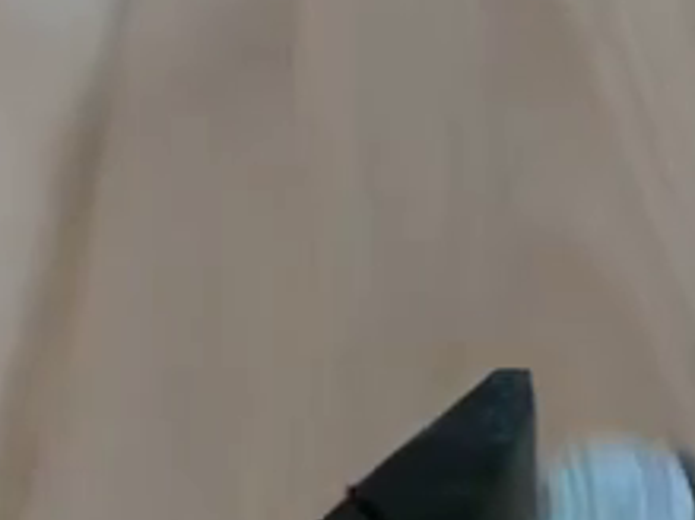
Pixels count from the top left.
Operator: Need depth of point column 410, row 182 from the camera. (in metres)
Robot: 0.220m
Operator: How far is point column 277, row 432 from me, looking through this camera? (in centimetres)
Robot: 19.5cm
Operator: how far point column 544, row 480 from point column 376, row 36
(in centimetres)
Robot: 12.5cm
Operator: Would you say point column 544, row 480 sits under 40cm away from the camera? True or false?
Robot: true
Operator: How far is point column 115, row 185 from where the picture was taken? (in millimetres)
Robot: 246mm
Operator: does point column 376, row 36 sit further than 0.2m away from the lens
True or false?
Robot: true
